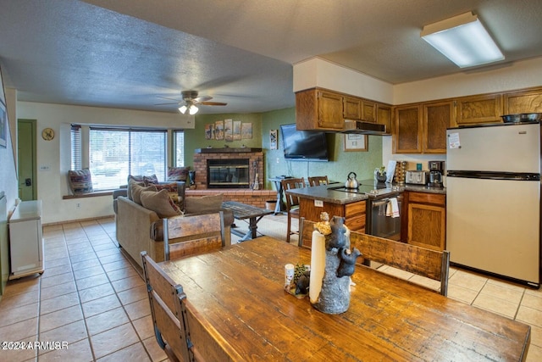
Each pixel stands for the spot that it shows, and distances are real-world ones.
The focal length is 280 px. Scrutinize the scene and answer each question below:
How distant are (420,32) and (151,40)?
7.95ft

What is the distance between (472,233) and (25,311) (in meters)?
4.47

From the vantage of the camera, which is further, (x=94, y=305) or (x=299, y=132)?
(x=299, y=132)

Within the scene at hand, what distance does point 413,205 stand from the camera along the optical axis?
148 inches

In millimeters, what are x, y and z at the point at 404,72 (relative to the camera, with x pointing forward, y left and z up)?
(3672, -1728, 1404)

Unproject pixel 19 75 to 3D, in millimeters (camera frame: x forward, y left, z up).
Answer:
(3680, 3259, 1374)

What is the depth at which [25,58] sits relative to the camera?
311 centimetres

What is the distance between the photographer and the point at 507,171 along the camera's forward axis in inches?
114

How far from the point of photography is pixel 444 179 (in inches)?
153

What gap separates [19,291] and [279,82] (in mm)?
3912

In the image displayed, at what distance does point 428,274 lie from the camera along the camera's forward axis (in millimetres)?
1262

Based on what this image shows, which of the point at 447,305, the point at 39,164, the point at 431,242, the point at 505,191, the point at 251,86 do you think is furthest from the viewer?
the point at 39,164

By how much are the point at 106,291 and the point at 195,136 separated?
5.07m

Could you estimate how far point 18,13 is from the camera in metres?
2.14

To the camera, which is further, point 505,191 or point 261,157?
point 261,157

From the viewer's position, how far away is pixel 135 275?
3158 millimetres

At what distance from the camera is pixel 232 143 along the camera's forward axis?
24.0ft

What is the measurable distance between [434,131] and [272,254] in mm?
3343

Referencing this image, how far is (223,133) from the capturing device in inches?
285

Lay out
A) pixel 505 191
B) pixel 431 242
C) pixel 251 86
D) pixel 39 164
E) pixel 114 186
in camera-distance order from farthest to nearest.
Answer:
pixel 114 186
pixel 39 164
pixel 251 86
pixel 431 242
pixel 505 191

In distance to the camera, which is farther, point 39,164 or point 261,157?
point 261,157

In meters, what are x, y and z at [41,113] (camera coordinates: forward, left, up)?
(5.43, 4.39, 1.30)

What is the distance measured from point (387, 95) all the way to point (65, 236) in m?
5.69
